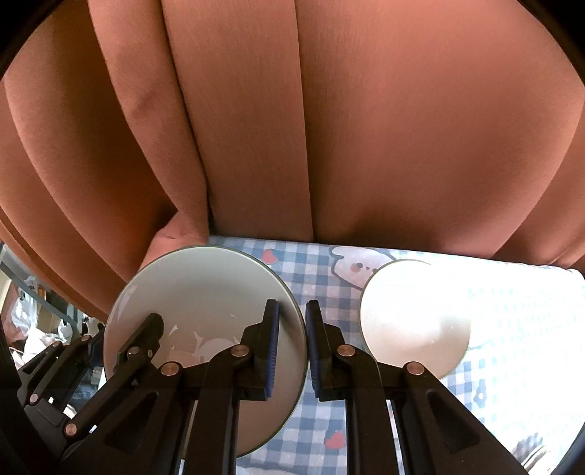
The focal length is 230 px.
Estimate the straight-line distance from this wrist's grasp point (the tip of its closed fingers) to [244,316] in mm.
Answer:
33

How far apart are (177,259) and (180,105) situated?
0.382 ft

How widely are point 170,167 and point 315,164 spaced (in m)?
0.132

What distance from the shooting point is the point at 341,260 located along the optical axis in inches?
11.64

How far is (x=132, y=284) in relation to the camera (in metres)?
0.118

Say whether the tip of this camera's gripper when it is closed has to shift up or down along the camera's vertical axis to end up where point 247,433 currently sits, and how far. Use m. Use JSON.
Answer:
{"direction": "down", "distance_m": 0.059}

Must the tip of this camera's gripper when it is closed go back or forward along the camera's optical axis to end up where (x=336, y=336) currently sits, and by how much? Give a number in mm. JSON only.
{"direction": "back", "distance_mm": 40}

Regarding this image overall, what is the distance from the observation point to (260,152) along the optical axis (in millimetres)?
179

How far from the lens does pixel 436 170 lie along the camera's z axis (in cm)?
18.4

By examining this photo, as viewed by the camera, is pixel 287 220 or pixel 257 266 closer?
pixel 257 266

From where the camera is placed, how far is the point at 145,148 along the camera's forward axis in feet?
0.453

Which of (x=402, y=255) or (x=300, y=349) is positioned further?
(x=402, y=255)

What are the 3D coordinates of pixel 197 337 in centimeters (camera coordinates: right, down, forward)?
(-6.7, 6.2, 14.3)

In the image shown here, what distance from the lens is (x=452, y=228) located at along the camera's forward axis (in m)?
0.253

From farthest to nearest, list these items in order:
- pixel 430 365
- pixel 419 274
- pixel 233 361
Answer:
pixel 419 274 > pixel 430 365 > pixel 233 361

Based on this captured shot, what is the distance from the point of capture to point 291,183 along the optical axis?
8.49 inches

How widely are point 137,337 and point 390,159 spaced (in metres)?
0.247

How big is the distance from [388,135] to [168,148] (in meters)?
0.185

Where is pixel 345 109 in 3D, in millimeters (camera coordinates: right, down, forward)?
(44, -112, 150)

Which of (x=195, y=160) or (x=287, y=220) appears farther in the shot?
(x=287, y=220)

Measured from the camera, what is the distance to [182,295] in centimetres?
13.6

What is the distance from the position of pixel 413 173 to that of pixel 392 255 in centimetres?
13.6

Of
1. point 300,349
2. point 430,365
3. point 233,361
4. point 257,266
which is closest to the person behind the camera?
point 233,361

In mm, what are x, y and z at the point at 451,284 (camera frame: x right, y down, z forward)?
(170, 35, 192)

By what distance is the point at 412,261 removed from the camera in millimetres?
209

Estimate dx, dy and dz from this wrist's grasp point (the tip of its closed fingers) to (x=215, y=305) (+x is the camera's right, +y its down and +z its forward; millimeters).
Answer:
(-51, 0, 12)

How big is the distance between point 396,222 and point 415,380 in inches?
9.36
